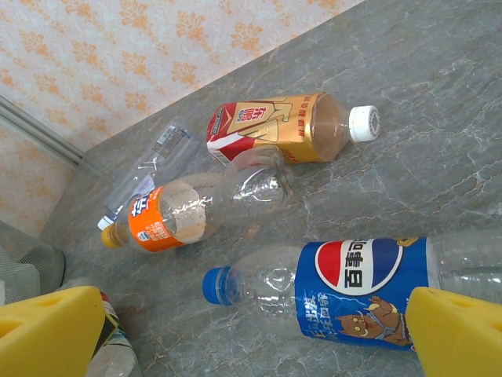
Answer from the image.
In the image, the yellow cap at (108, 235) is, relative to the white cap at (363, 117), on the left.
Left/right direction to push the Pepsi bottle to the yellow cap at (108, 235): left.
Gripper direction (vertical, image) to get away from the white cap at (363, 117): down.
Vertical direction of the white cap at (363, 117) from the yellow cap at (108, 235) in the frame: up
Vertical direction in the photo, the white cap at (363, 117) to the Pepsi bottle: down.
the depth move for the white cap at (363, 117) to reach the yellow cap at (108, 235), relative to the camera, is farther
